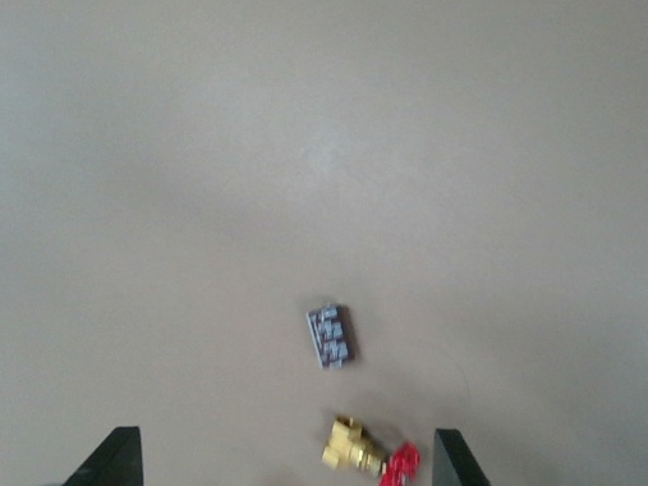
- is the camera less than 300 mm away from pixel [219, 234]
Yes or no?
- No
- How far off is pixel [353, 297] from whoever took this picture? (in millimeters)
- Roughly 409 mm
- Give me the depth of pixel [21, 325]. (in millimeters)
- Roughly 502 mm
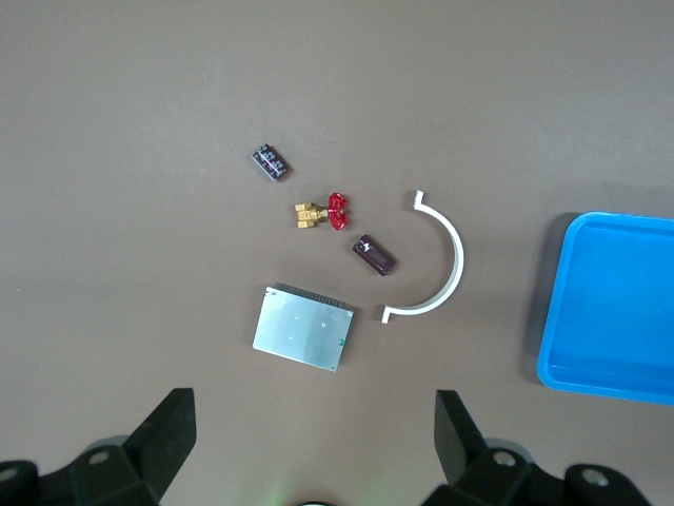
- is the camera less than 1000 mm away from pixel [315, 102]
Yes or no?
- Yes
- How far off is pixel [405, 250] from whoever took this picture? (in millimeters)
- Roughly 603 mm
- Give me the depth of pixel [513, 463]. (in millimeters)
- Roughly 102 mm
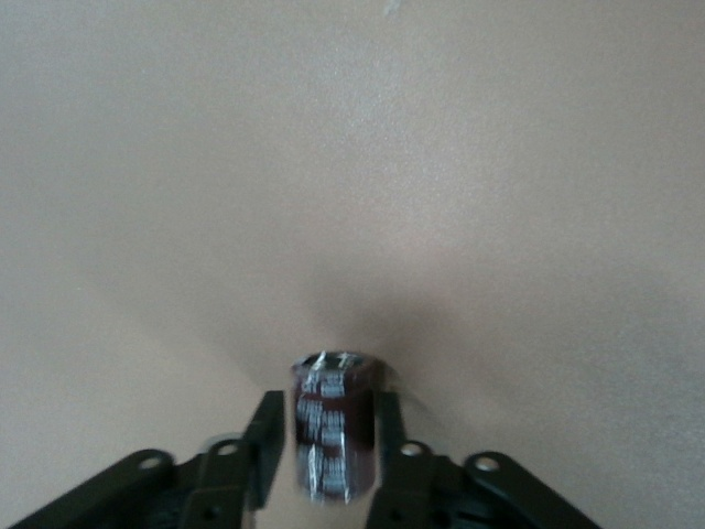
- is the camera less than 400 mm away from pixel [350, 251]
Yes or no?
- Yes
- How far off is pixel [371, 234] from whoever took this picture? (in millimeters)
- Roughly 165 mm
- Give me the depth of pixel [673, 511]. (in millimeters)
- Roughly 143 mm
